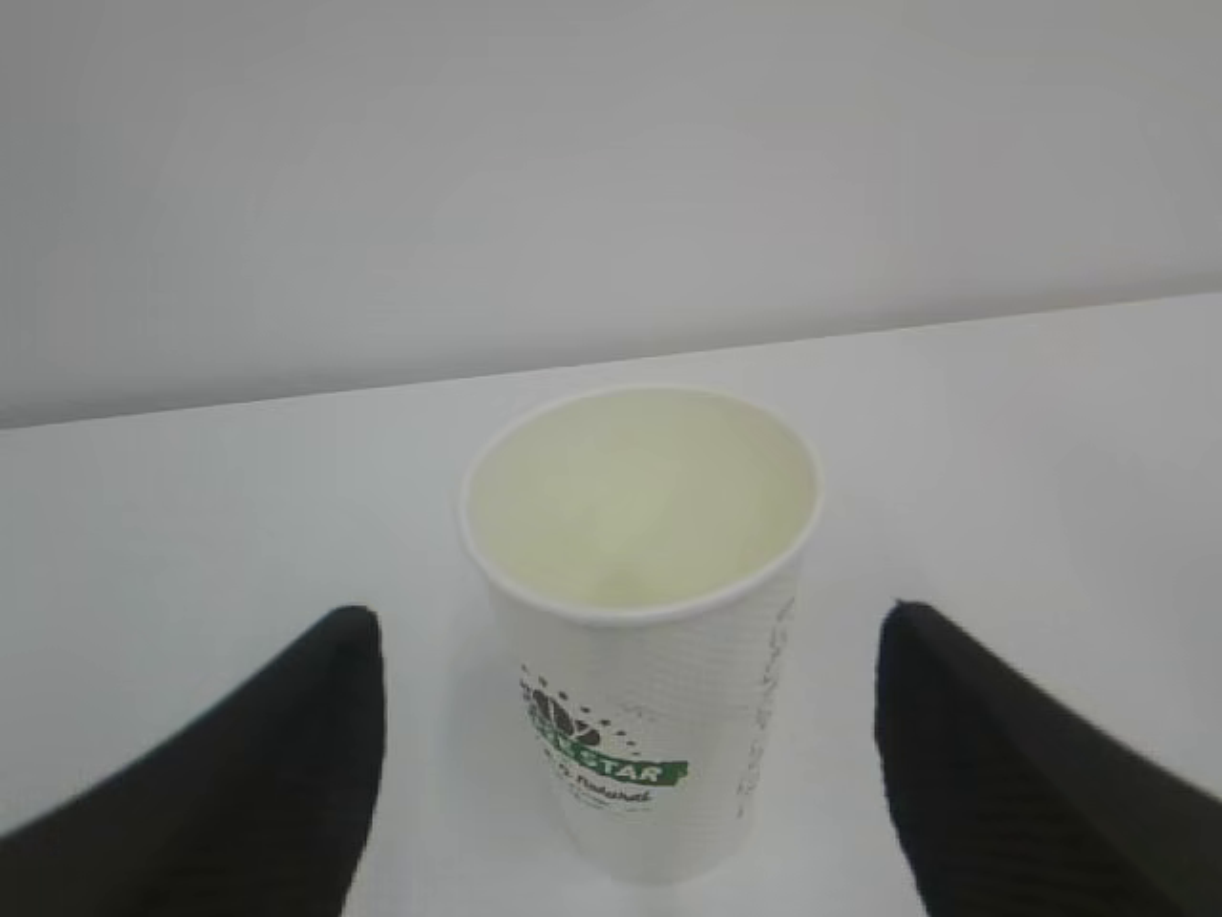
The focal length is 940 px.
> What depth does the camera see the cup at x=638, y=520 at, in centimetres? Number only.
27.0
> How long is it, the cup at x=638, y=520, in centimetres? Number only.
12.2
